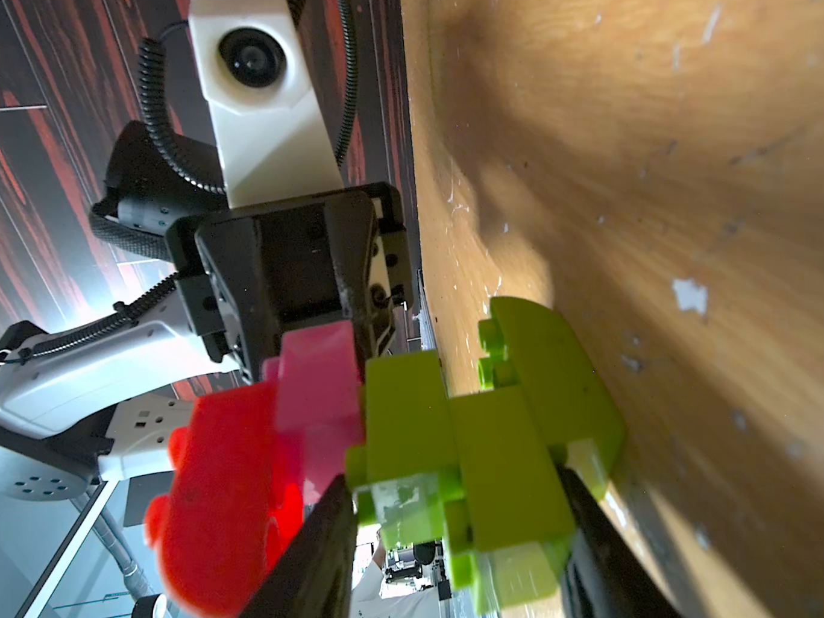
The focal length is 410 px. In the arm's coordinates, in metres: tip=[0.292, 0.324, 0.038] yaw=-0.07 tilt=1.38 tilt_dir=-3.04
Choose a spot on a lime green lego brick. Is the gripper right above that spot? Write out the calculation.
Lime green lego brick: pixel (516, 500)
Going straight down, the gripper lands at: (598, 462)
Gap right in the image ≈ 0.013 m, after correcting for the viewing angle (in raw pixels, the point is left of the landing spot)
Gap up in the image ≈ 0.020 m, after correcting for the viewing angle (in raw pixels, the point is below the landing spot)
Image right, in the arm's axes = (cos(yaw), sin(yaw)) = (cos(-0.07), sin(-0.07)) = (0.998, -0.070)
Image up, in the arm's axes = (-sin(yaw), cos(yaw)) = (0.070, 0.998)
Move = gap right · image right + gap up · image up = 0.013 · (0.998, -0.070) + 0.020 · (0.070, 0.998) = (0.014, 0.019) m
Target = tip + move = (0.292, 0.324) + (0.014, 0.019) = (0.306, 0.343) m
Length of the move = √(0.014² + 0.019²) = 0.024 m
Lined up (within 0.02 m)? 0.024 ≥ 0.02, so no
